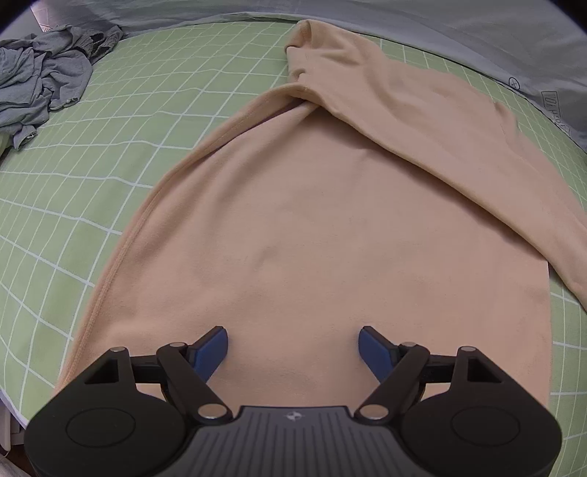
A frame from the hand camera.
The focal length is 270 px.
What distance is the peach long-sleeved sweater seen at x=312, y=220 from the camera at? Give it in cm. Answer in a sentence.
The peach long-sleeved sweater seen at x=312, y=220 lies at roughly 18.3 centimeters from the camera.
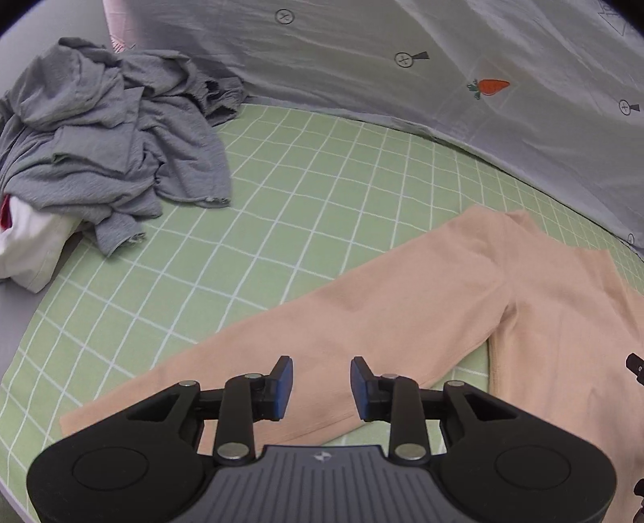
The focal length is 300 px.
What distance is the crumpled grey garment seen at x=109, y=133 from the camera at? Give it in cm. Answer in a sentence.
The crumpled grey garment seen at x=109, y=133 lies at roughly 23.7 centimeters from the camera.
